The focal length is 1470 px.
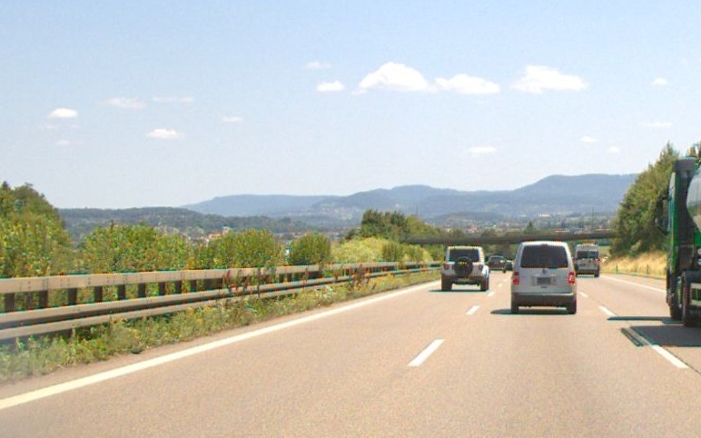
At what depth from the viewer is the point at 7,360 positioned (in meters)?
18.0

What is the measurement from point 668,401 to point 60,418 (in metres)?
6.01

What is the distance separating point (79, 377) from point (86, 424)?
5.09 m

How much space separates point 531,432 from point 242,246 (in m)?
22.5

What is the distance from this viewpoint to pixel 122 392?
53.7 ft

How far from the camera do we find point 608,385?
16.9 meters

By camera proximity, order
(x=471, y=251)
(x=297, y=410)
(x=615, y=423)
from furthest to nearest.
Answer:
1. (x=471, y=251)
2. (x=297, y=410)
3. (x=615, y=423)

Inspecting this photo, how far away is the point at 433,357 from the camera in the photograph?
21097 millimetres

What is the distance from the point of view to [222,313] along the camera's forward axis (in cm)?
2921

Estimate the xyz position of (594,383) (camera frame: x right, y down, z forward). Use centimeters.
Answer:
(287, 185, 1710)

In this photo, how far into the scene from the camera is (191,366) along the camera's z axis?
19812 millimetres

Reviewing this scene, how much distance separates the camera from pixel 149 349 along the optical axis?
75.4 ft

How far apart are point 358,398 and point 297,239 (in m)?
31.5

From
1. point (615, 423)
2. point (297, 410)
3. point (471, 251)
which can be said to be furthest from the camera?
point (471, 251)

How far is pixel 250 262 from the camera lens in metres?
36.0

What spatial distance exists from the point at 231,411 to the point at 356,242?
5486cm

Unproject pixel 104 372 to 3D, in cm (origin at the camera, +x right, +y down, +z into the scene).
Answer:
(-308, 185, 1906)

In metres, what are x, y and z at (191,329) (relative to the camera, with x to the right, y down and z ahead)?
(-2.77, 1.86, 26.35)

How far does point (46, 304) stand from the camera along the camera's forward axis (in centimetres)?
2146

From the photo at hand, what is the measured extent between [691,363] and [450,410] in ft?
22.9

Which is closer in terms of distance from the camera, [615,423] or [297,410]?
[615,423]
